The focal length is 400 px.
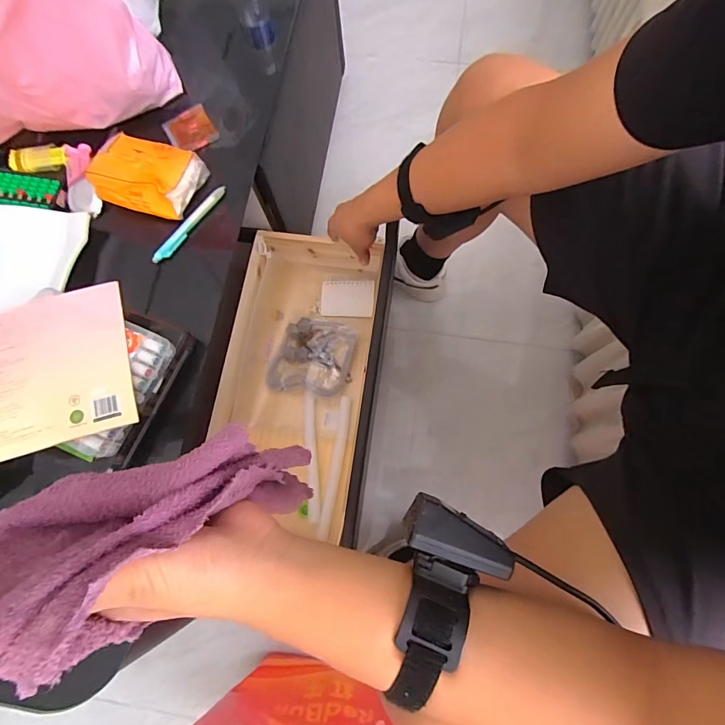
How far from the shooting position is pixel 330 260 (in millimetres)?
758

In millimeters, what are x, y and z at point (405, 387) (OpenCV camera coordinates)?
(100, 60, 902)

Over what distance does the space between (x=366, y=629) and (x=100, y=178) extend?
608 mm

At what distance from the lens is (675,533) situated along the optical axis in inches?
12.94

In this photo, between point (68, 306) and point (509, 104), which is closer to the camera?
point (509, 104)

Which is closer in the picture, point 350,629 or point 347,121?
point 350,629

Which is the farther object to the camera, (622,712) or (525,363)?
(525,363)

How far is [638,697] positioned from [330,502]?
19.95 inches

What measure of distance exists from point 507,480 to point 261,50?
1050mm

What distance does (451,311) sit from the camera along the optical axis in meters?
0.915

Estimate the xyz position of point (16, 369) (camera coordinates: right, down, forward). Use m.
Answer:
(-0.375, 0.010, 0.445)

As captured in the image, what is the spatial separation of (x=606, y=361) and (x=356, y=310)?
463 millimetres

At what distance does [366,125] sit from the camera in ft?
3.587

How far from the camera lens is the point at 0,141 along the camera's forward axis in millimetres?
595

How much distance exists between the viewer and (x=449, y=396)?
0.893m

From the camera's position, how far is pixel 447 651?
200 mm

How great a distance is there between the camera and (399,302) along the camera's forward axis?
3.064 ft

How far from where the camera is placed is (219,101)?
0.802 metres

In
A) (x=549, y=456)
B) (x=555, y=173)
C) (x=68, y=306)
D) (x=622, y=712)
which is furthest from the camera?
(x=549, y=456)

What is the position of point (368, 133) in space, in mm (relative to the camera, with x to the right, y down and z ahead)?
(19, -614, 1099)

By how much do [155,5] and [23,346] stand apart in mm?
558

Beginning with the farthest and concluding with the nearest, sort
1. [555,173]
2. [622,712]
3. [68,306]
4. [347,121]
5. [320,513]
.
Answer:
1. [347,121]
2. [320,513]
3. [68,306]
4. [555,173]
5. [622,712]

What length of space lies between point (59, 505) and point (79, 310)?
32.7 cm
